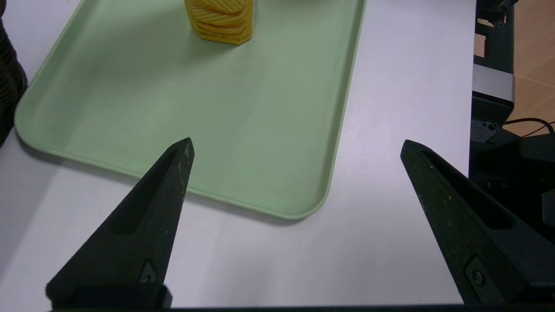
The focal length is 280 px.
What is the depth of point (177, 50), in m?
0.27
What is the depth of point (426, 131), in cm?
28.5
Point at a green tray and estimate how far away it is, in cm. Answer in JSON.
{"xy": [139, 87], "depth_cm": 25.8}
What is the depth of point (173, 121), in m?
0.25
